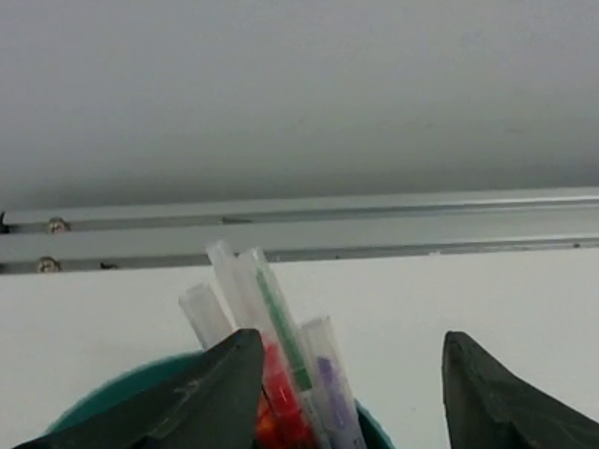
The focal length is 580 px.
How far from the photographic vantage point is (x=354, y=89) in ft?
1.128

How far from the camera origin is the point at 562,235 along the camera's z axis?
1.148 feet

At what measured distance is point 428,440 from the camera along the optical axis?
0.916 ft

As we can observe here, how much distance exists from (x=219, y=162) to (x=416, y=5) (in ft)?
0.539

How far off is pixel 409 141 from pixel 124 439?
1.048ft

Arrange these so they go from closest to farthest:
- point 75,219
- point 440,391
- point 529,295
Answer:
point 440,391
point 529,295
point 75,219

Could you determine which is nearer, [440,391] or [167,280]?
[440,391]

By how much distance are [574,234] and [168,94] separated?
0.260 metres

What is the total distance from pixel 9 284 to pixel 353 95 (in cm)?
23.1

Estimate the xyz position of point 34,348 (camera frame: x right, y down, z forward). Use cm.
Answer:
(-14.6, 7.0, 33.7)

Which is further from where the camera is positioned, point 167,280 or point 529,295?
point 167,280

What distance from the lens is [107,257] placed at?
1.269 feet

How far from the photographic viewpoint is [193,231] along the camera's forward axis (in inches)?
15.35

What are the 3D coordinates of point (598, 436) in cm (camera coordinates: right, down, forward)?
(4.0, 2.8, 7.2)

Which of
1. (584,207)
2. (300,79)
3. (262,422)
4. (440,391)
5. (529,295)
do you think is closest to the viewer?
(262,422)

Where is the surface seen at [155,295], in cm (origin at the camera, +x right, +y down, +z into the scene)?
(-8.2, 4.1, 34.6)

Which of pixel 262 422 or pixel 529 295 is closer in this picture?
pixel 262 422

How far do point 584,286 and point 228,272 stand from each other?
0.223 m

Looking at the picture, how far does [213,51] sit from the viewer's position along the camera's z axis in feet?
1.075

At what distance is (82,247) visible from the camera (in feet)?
1.291

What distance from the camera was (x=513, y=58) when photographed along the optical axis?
0.320m

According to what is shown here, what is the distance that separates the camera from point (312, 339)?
19.4cm

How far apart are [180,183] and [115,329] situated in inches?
4.62
